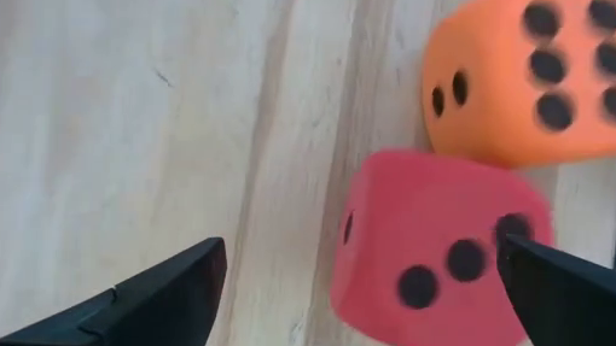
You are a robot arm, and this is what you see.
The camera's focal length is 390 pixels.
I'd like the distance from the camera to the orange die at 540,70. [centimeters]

15.9 centimeters

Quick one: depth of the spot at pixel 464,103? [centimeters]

17.7 centimeters

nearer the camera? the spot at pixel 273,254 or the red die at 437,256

The red die at 437,256

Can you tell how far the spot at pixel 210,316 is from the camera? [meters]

0.098 meters

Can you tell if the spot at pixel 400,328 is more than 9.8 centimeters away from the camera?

Yes

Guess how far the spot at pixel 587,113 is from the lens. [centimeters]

15.8 centimeters

